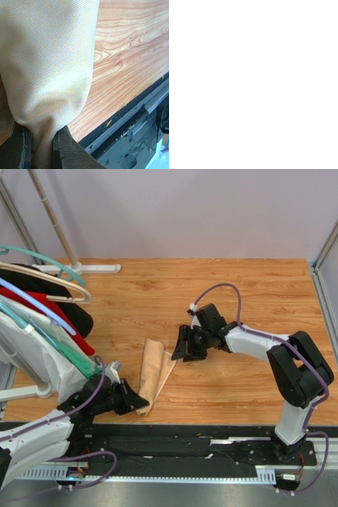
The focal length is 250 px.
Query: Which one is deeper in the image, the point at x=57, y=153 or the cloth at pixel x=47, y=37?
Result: The cloth at pixel x=47, y=37.
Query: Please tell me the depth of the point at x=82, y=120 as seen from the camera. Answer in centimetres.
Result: 22.6 cm.
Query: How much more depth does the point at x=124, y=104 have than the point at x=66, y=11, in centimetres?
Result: 18.9 cm.
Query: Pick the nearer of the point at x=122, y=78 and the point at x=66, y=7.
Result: The point at x=66, y=7.
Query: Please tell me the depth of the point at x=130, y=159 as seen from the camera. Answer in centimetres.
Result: 36.1 cm.
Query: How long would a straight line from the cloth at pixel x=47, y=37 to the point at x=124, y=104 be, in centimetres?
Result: 20.7 cm.
